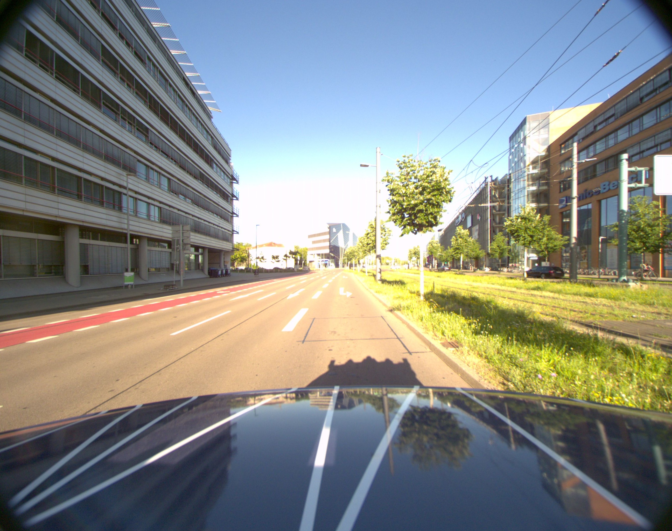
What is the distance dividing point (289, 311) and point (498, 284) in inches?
695

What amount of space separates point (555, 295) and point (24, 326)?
77.0ft

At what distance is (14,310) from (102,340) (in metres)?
8.78

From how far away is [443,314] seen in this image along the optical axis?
689cm

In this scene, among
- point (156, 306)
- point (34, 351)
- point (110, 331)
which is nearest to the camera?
point (34, 351)

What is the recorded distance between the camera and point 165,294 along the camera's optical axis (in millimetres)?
16648

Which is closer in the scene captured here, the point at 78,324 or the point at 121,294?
the point at 78,324

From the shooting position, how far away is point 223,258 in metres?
38.6

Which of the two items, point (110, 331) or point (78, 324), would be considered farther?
point (78, 324)

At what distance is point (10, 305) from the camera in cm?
1108

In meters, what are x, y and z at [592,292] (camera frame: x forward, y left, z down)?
(13.10, -14.19, 1.38)

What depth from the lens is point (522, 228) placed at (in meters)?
19.4

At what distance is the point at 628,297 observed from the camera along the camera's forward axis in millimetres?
10576

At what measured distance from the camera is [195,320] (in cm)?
804

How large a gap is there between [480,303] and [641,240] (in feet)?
82.3

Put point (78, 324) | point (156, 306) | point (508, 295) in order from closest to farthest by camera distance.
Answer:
1. point (78, 324)
2. point (156, 306)
3. point (508, 295)

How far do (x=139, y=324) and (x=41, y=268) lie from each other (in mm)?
12609

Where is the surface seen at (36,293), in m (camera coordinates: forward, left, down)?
(12.71, 16.18, 1.35)

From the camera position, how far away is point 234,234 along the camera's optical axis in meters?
45.5

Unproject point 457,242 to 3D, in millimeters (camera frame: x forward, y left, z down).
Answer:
(31287, -15920, -3452)

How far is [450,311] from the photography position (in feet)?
26.4

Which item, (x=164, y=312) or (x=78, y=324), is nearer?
(x=78, y=324)

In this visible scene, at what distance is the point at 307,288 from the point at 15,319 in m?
13.3
